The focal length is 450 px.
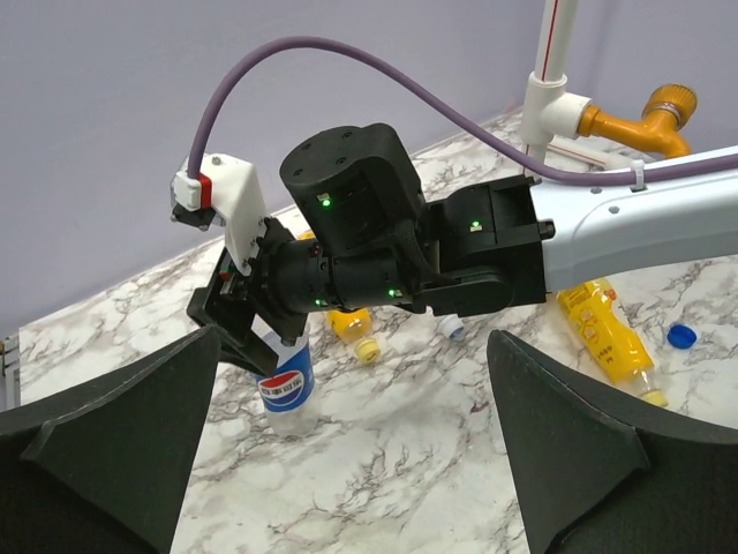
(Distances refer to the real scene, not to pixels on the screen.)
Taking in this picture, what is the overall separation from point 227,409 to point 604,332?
479 millimetres

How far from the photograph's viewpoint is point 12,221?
627mm

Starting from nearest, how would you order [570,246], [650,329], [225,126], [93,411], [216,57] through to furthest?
[93,411] → [570,246] → [650,329] → [216,57] → [225,126]

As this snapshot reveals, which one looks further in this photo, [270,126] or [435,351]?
[270,126]

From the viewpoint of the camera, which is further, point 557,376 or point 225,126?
point 225,126

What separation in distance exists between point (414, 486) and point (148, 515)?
0.45 meters

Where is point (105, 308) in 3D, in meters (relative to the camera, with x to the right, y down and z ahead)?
(-0.432, 0.042, 0.724)

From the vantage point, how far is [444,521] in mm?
472

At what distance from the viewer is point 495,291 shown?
274mm

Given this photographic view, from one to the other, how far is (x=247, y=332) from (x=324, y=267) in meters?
0.08

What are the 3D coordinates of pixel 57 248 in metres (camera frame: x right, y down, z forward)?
(-0.482, -0.052, 0.683)

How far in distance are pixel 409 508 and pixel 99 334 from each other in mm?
530

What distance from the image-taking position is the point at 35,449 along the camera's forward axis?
0.07 metres

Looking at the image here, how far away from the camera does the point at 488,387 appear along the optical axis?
0.57 metres

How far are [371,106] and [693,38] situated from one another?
0.54 meters

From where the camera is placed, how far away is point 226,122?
701mm

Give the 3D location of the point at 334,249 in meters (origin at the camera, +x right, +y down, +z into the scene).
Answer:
(-0.024, -0.021, 0.286)

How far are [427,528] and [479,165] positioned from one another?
64.8cm

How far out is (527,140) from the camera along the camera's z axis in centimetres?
45.1

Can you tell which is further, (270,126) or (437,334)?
(270,126)

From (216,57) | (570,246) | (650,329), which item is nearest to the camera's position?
(570,246)

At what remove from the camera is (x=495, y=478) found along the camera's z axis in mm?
495

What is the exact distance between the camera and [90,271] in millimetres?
734
